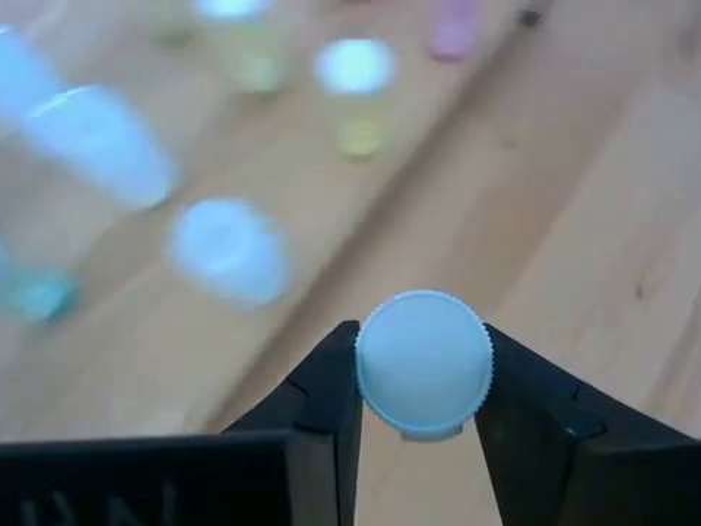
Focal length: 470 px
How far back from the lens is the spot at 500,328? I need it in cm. 26.7 cm
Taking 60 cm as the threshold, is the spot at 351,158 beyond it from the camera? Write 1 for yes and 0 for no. 0
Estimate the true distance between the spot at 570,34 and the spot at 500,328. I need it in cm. 21.5 cm
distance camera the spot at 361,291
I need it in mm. 277 mm
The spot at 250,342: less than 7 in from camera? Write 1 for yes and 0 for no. 0
